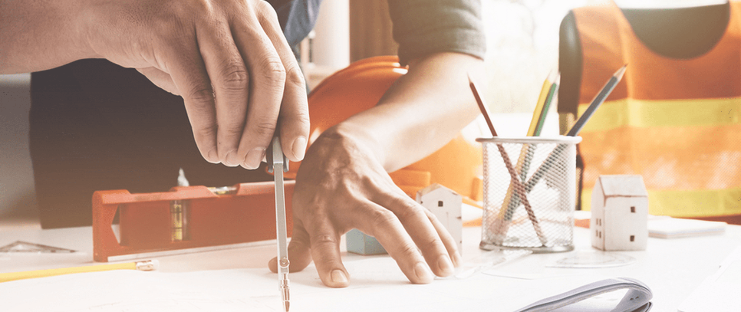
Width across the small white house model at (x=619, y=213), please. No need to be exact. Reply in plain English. Approximately 0.05 meters.
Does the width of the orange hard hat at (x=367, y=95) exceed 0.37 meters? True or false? False.
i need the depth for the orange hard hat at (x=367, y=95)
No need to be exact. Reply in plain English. It's 0.91 meters away.
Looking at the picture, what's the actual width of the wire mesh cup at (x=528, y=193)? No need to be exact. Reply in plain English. It's about 0.08 meters across.
